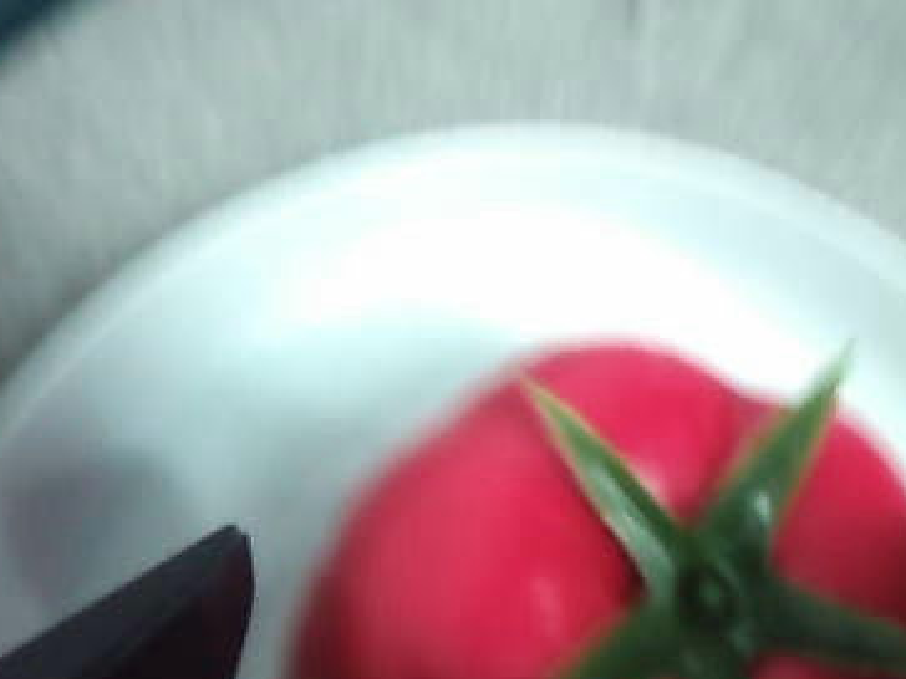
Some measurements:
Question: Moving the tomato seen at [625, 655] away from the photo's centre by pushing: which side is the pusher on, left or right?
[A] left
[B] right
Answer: A

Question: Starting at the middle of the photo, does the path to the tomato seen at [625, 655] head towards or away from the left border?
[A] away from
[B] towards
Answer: A

